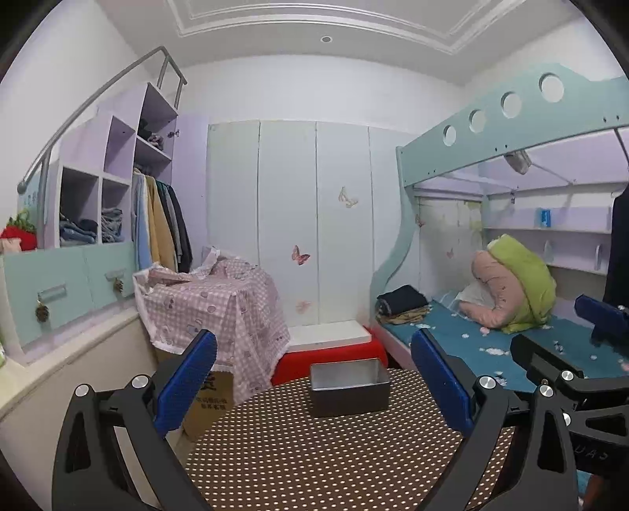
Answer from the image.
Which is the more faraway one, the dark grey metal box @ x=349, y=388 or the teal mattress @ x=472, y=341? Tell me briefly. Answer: Probably the teal mattress.
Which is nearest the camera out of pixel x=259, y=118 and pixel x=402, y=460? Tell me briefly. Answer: Pixel x=402, y=460, I think.
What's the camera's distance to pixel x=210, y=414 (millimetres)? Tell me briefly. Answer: About 896 millimetres.
